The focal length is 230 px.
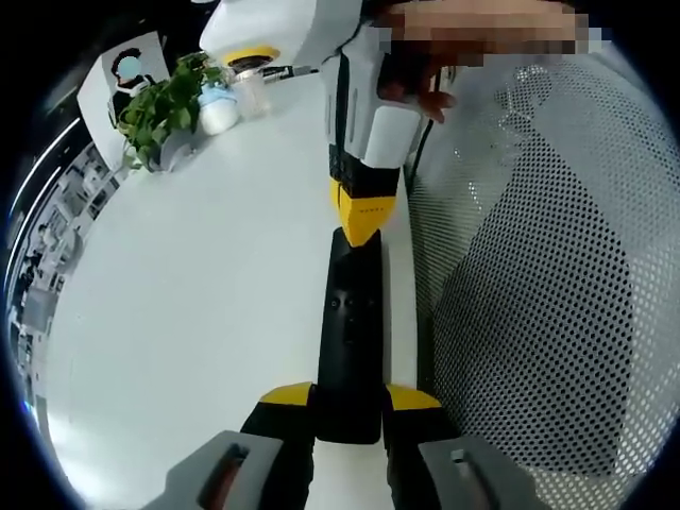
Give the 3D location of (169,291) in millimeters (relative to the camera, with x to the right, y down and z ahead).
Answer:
(-196, 22, 182)

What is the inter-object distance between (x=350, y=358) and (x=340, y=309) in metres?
0.032

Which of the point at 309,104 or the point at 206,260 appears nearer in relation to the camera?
the point at 206,260

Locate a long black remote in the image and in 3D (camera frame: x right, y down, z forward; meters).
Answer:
[351,319], at (0.000, 0.030, 0.137)

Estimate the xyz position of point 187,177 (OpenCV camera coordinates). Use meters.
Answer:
(-0.314, -0.178, 0.317)

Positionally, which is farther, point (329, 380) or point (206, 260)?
point (206, 260)

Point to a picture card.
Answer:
(131, 74)

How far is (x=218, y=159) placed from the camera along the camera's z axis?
0.329 meters

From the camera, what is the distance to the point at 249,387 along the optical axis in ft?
0.430

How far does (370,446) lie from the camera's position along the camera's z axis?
0.105 m

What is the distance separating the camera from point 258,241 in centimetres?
20.0

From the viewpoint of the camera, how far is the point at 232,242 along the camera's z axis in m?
0.205

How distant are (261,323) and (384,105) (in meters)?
0.158

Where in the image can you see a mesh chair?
[531,266]

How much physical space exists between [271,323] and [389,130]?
0.145m

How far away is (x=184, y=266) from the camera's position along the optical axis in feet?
0.649

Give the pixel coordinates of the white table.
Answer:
[191, 298]

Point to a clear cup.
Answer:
[251, 90]

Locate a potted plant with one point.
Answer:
[159, 105]

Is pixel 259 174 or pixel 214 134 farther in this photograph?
pixel 214 134

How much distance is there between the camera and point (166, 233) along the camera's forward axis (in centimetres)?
23.6

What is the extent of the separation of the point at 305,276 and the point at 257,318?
0.164 ft

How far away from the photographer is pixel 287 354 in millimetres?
143
